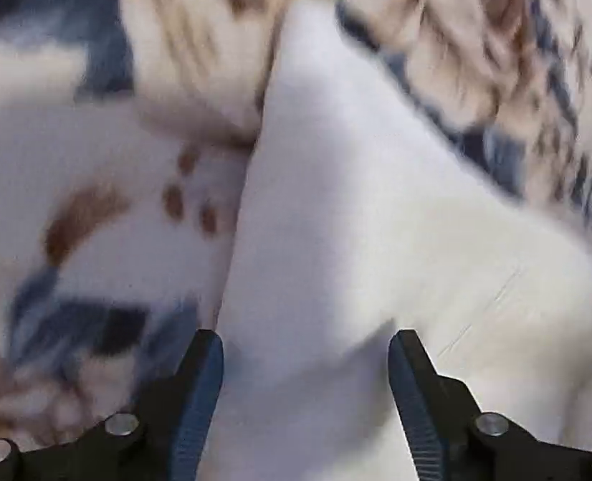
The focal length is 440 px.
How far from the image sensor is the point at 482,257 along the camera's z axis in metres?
0.174

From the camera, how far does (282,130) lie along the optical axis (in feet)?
0.494

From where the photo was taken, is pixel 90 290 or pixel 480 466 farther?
pixel 90 290

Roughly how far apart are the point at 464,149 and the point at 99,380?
0.623ft

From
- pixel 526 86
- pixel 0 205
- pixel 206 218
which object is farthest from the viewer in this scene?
pixel 526 86

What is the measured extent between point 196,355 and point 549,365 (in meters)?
0.191

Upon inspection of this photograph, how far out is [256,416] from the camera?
14.1cm

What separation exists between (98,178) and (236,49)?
0.220 ft

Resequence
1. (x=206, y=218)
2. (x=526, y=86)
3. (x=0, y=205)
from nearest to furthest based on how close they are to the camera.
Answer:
1. (x=0, y=205)
2. (x=206, y=218)
3. (x=526, y=86)

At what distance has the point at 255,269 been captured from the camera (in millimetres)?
145

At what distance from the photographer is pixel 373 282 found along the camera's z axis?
155 millimetres

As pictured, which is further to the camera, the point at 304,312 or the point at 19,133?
the point at 304,312

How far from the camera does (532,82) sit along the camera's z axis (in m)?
0.242

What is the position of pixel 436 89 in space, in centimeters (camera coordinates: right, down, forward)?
(6.9, -7.4, 19.7)

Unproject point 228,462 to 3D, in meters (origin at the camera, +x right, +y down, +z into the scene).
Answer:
(-0.023, 0.077, 0.137)

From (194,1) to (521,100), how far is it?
0.200 m

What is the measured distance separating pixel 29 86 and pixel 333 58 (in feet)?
0.365

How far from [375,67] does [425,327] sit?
0.363 feet

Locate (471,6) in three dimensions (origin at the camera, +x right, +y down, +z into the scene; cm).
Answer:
(10.2, -13.6, 21.5)

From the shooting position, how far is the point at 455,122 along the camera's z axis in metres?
0.203

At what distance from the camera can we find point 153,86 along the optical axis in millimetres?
132

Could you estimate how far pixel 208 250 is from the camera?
5.61 inches

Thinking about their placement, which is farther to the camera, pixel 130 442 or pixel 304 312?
pixel 304 312
